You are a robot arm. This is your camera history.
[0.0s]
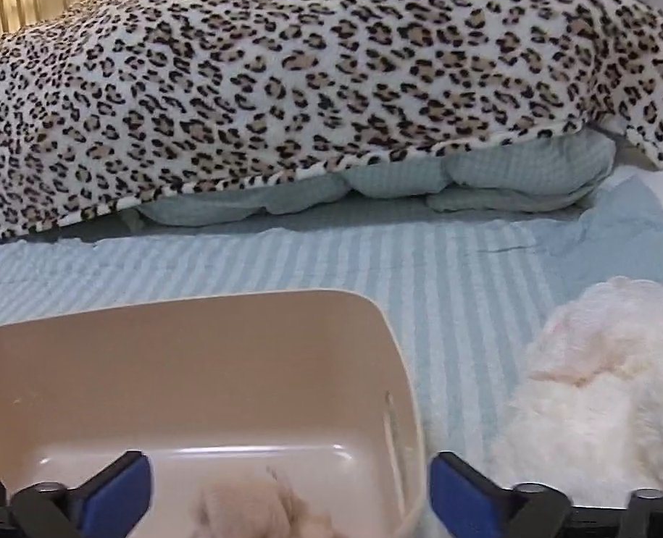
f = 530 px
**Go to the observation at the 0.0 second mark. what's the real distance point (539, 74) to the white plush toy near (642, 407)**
about 19.7 in

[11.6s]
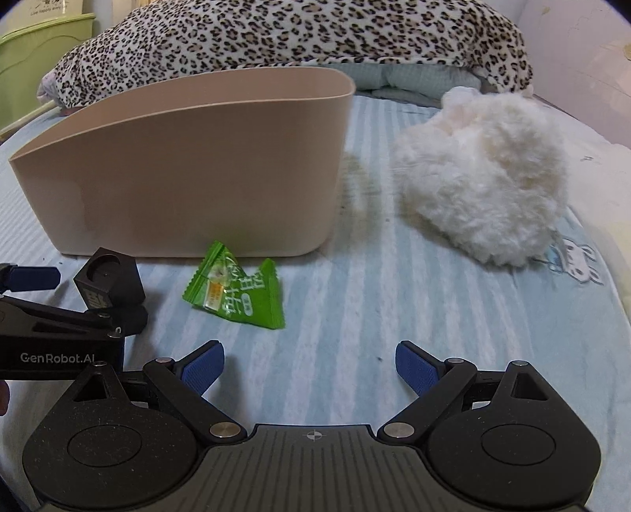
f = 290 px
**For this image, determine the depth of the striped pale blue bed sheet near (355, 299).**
about 7.6 in

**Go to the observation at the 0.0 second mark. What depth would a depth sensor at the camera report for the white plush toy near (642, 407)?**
about 8.7 in

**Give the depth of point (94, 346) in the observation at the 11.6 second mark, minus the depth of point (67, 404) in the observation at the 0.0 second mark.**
-9.7 in

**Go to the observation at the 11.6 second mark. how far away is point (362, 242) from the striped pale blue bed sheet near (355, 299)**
about 2.3 in

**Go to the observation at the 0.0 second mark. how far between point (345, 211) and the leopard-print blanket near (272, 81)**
about 8.2 in

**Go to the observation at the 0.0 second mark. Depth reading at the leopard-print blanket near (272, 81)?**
about 25.4 in

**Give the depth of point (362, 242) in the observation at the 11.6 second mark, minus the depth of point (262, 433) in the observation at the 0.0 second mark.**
-5.1 in

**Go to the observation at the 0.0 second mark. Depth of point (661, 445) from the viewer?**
about 7.9 in

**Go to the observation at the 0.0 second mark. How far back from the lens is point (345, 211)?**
about 29.7 in

